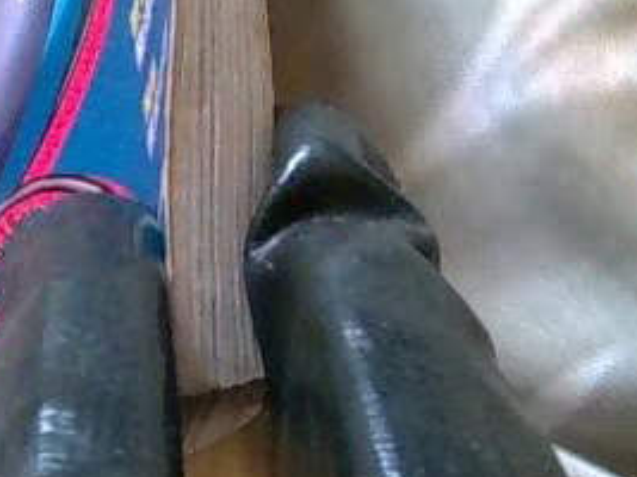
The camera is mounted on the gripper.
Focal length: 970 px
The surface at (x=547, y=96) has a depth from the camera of 11.2cm.
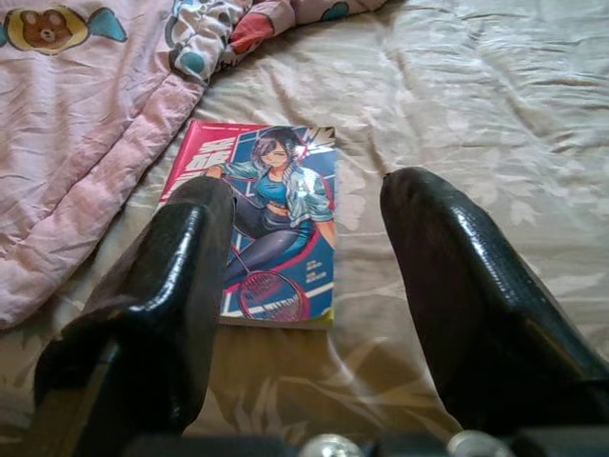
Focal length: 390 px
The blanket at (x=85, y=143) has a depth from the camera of 34.6cm.
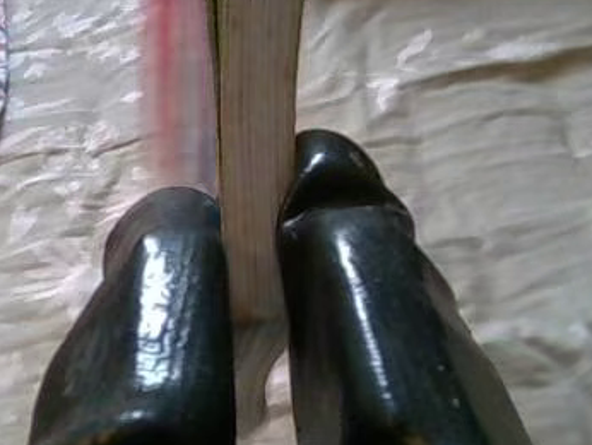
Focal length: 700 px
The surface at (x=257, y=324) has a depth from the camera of 7.8cm.
